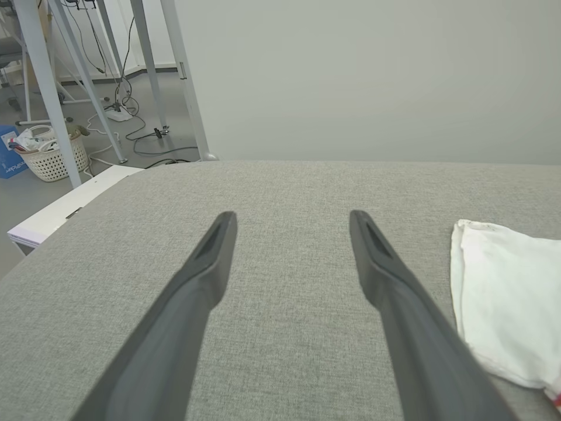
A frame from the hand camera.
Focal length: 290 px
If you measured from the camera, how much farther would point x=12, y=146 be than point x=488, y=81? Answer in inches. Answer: It's 24.9 inches deeper.
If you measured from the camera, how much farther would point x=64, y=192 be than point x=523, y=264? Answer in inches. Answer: It's 35.1 inches deeper.
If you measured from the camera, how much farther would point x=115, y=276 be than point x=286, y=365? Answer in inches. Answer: It's 2.9 inches deeper.
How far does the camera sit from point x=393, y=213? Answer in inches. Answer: The depth is 10.9 inches.
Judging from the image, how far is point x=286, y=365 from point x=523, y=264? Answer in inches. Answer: Straight line: 7.7 inches.
